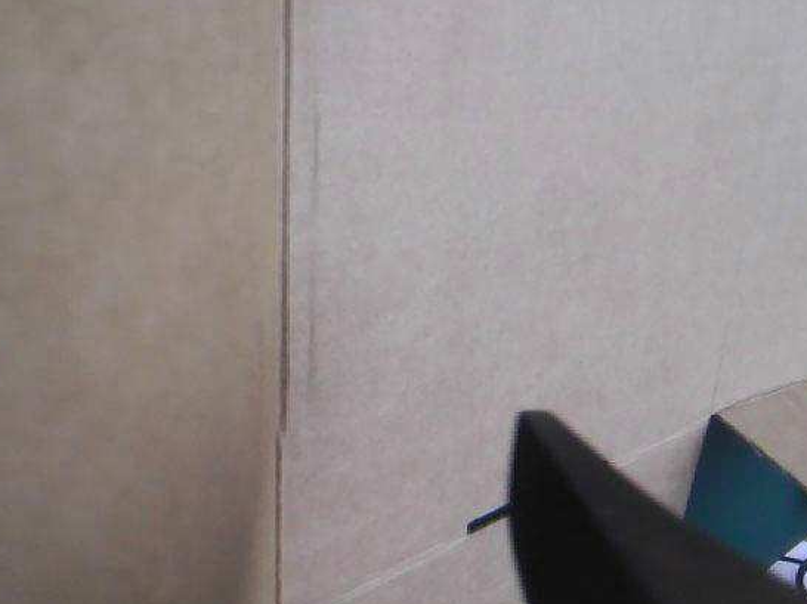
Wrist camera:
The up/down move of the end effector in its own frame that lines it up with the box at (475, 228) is 2.1 cm up.
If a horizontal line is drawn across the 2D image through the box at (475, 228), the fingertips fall below it.
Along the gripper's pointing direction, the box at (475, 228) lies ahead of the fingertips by 6.9 cm.
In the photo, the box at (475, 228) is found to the right of the gripper.
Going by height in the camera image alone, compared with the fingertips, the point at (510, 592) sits lower.
